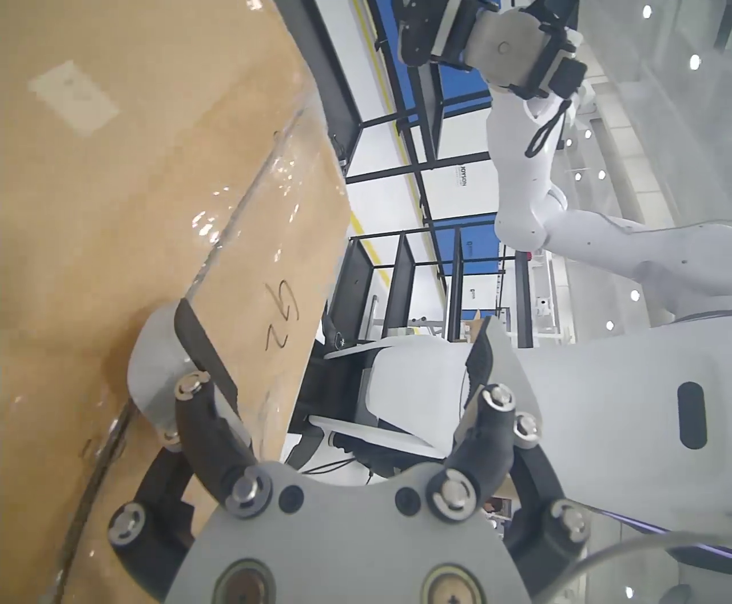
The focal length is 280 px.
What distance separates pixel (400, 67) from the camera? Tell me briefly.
Estimated at 94.5 inches.

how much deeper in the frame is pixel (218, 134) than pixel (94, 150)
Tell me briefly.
Roughly 1.7 inches.

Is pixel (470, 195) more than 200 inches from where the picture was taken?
No.

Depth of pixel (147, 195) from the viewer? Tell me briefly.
Close to 3.9 inches.

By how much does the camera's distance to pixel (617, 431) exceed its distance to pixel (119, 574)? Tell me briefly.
8.5 inches farther.

